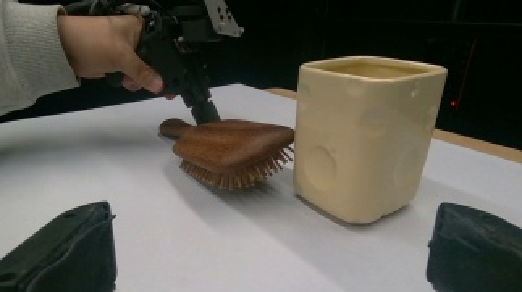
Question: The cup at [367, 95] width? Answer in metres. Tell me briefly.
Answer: The width across the cup at [367, 95] works out to 0.095 metres.

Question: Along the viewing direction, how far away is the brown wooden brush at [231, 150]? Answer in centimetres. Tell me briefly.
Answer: From the lens, the brown wooden brush at [231, 150] is about 28.8 centimetres away.

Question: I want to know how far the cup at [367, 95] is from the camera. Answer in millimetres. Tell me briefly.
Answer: The range from the camera to the cup at [367, 95] is 214 millimetres.

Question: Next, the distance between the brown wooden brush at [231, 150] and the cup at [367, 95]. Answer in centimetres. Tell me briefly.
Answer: From the brown wooden brush at [231, 150] to the cup at [367, 95] it is 11.5 centimetres.

